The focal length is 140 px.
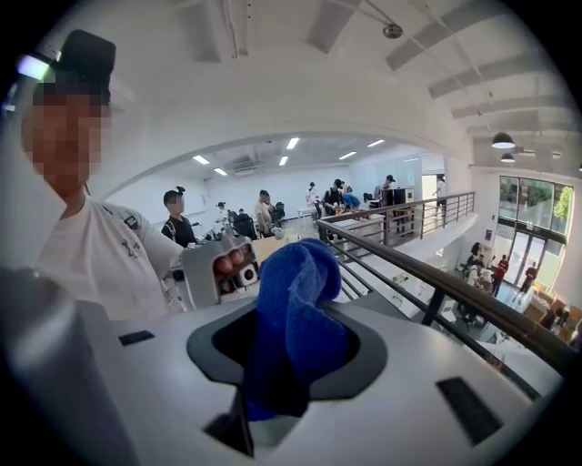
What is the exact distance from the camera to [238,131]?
1337 millimetres

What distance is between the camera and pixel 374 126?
1617 millimetres

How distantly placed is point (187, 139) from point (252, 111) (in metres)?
0.838

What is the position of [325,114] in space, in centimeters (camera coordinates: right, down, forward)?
(44.5, -154.0, 145.8)

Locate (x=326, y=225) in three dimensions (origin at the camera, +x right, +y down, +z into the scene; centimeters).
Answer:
(42.3, -7.3, 159.6)

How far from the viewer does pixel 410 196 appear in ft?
8.480

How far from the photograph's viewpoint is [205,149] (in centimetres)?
134.0

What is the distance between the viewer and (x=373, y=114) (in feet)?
5.129

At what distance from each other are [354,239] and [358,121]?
5.870 ft

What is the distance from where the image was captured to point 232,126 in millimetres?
1305

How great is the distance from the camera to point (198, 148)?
1280 millimetres

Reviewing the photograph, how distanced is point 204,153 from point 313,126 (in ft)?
4.616

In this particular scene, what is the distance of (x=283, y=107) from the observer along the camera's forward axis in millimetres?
1351

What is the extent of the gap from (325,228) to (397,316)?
125.0cm
